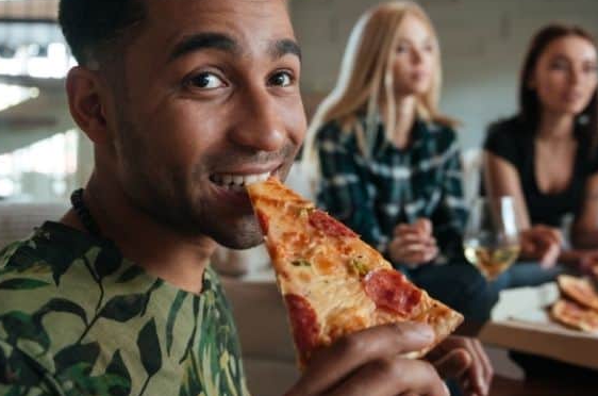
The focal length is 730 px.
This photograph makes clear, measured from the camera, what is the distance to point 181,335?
644mm

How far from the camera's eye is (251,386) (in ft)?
7.78

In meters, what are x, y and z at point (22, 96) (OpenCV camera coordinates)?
(-1.60, -0.59, 4.27)

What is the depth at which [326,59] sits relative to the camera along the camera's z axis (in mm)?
6350

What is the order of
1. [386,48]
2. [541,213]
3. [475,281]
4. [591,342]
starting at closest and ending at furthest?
[591,342] < [475,281] < [386,48] < [541,213]

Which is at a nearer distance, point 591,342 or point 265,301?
point 591,342

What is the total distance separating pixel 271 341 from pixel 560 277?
1.09 m

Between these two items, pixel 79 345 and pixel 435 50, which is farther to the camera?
pixel 435 50

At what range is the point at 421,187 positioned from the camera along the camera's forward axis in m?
2.24

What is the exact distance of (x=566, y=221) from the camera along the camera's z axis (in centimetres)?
264

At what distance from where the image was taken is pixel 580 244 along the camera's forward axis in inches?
95.9

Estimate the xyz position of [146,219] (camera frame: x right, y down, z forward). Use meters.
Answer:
(-0.14, 0.02, 0.66)

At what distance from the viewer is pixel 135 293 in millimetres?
619

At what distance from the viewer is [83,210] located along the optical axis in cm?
68

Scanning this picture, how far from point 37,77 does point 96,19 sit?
3277mm

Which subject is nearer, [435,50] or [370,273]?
[370,273]

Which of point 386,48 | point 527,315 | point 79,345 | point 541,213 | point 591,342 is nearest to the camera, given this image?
point 79,345

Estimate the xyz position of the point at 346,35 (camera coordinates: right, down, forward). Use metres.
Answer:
(0.41, -1.41, 6.36)

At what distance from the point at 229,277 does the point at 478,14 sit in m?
4.58

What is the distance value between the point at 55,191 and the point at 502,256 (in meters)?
2.03

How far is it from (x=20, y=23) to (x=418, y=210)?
248cm

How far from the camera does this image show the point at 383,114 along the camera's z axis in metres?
2.24

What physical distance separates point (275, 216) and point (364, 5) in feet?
19.5
